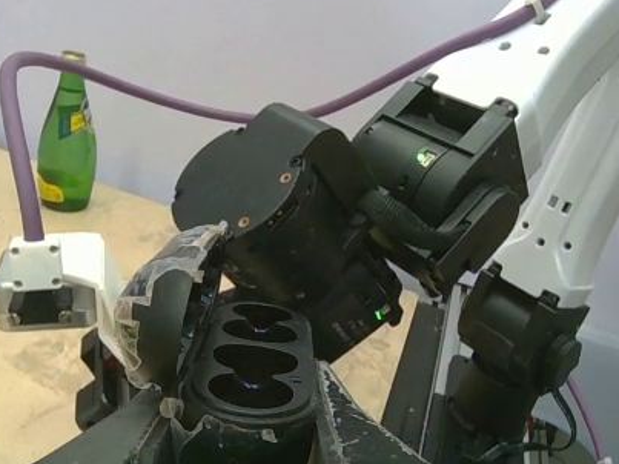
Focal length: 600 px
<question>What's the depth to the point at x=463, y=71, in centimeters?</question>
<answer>Approx. 30.3cm</answer>
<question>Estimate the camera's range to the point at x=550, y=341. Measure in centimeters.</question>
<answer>Approx. 44.0cm</answer>
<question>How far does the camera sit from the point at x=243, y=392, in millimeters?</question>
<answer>Approx. 113mm</answer>
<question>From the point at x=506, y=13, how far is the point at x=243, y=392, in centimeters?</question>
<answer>Approx. 27.0cm</answer>
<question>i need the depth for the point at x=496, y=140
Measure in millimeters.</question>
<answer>Approx. 270mm</answer>
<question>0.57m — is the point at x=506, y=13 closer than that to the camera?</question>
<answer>Yes</answer>
